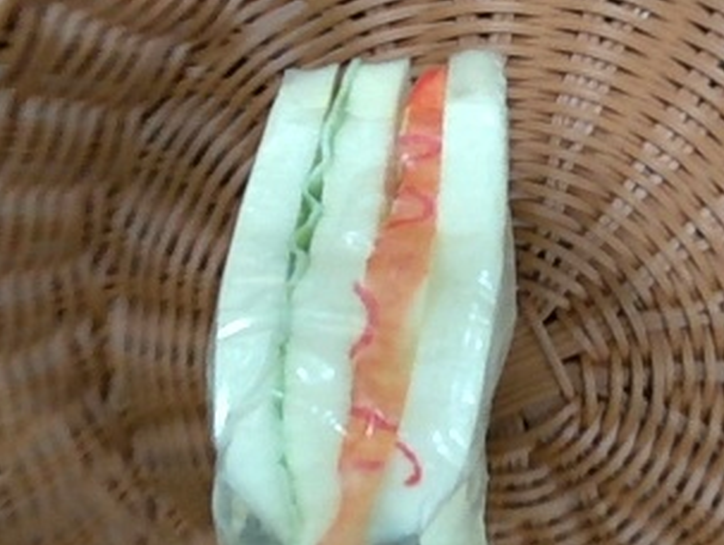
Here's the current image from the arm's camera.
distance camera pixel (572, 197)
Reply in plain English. From where the picture was taken, pixel (572, 197) is about 22.5 centimeters away.
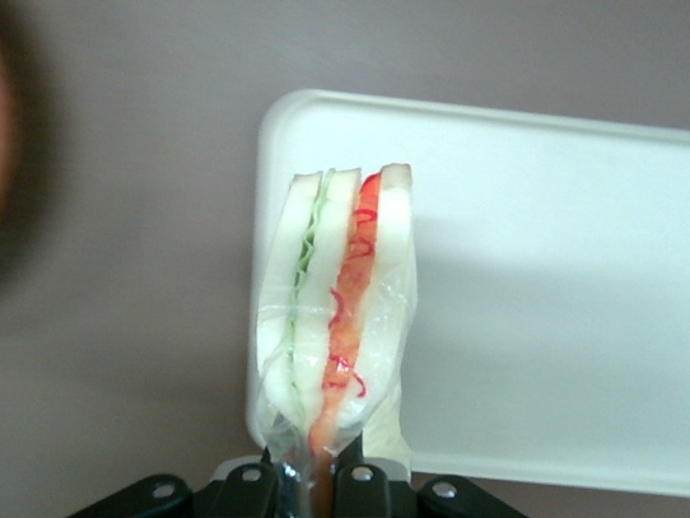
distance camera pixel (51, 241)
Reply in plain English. From where the picture was taken, pixel (51, 241) is about 34.9 centimeters away.
